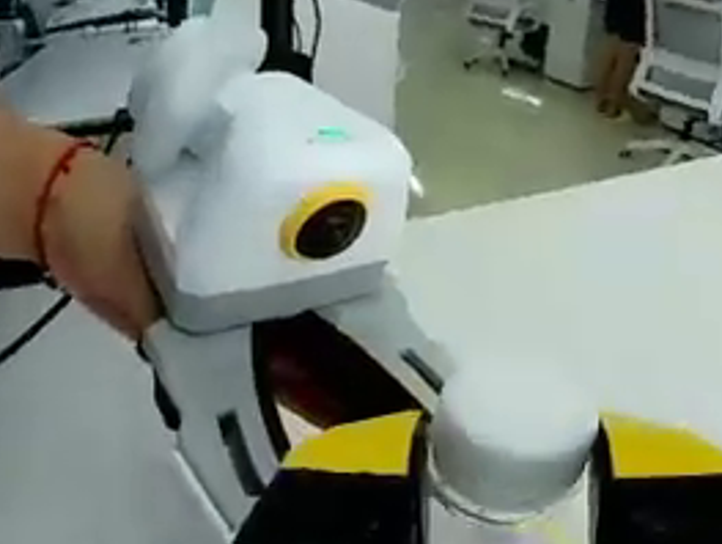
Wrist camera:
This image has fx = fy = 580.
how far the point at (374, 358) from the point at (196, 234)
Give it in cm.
approximately 7.5 centimetres
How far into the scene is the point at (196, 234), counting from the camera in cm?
approximately 14.4 centimetres
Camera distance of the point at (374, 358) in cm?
approximately 19.0 centimetres
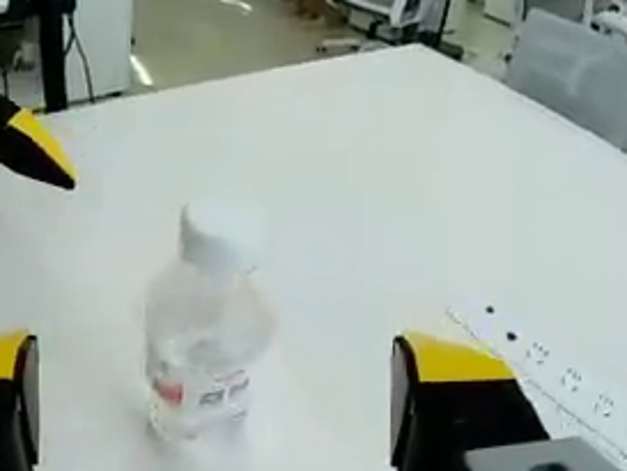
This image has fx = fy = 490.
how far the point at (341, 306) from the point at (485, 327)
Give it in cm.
approximately 13.1 centimetres
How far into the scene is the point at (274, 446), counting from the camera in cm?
approximately 28.7 centimetres
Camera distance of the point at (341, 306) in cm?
approximately 39.1 centimetres
